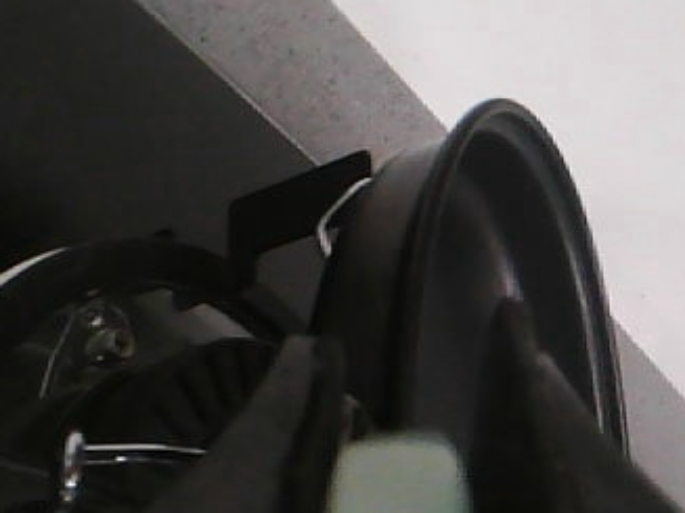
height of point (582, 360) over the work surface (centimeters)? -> 9 centimetres.
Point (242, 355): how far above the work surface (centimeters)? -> 4 centimetres.
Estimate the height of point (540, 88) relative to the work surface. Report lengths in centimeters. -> 6 centimetres.
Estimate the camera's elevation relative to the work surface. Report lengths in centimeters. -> 20 centimetres.
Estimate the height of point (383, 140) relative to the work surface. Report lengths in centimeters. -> 0 centimetres.
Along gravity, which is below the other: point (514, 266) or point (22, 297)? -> Point (22, 297).
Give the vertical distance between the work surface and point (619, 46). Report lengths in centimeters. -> 10 centimetres.
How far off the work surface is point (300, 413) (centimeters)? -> 14 centimetres.
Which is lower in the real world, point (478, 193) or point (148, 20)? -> Point (148, 20).
